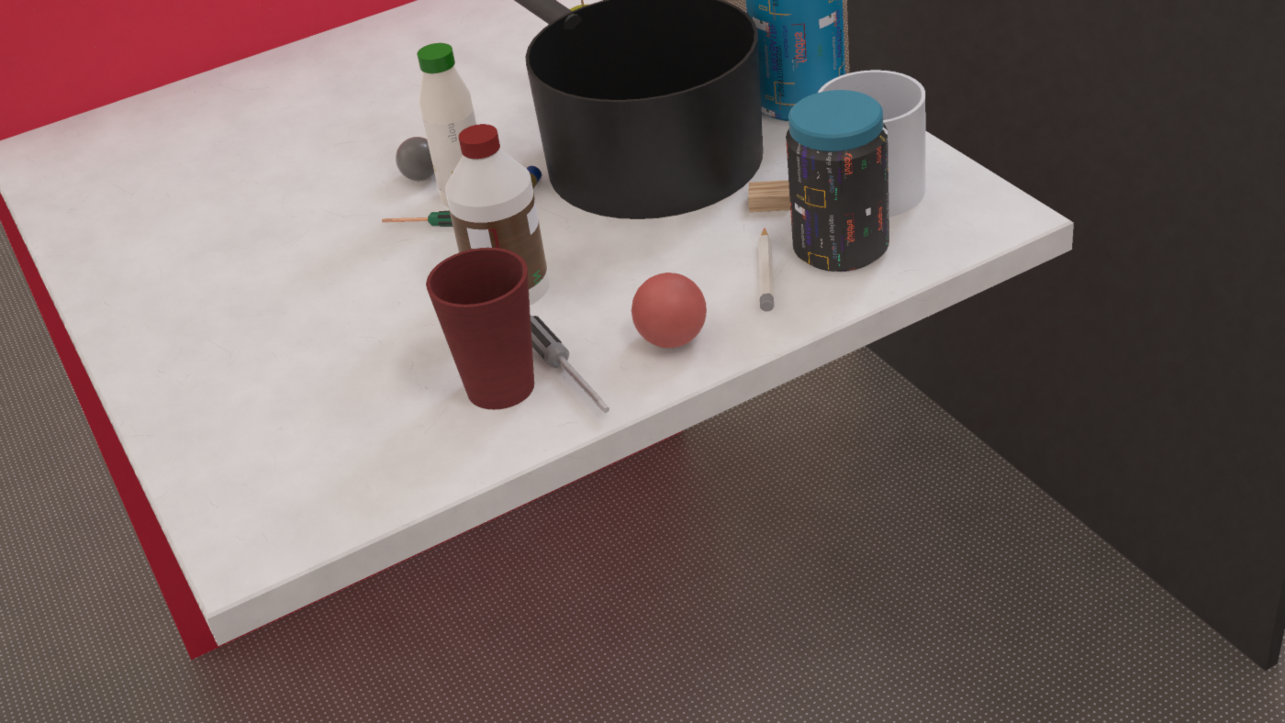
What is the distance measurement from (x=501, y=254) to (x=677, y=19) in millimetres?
395

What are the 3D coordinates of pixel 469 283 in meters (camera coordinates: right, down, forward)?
(-0.127, -0.057, 1.148)

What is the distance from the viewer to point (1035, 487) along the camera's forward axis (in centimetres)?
211.7

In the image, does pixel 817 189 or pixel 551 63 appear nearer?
pixel 817 189

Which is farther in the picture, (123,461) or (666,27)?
(123,461)

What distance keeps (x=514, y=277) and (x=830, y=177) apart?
25.1cm

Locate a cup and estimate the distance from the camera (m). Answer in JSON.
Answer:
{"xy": [486, 328], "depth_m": 1.096}

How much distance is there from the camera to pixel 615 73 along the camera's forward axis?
1454 millimetres

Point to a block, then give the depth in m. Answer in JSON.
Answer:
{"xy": [768, 195], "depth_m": 1.312}

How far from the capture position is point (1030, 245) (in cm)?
124.8

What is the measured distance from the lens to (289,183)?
1448 millimetres

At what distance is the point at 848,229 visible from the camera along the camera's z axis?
120.9cm

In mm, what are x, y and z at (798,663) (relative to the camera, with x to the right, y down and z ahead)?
(191, 371, 1924)

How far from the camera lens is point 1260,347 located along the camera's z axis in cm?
162.8

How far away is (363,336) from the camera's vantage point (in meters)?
1.25

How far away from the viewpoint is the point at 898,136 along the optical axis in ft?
4.10

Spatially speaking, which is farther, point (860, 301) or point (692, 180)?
point (692, 180)

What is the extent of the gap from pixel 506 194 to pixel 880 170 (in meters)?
0.29

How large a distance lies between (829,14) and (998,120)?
568mm
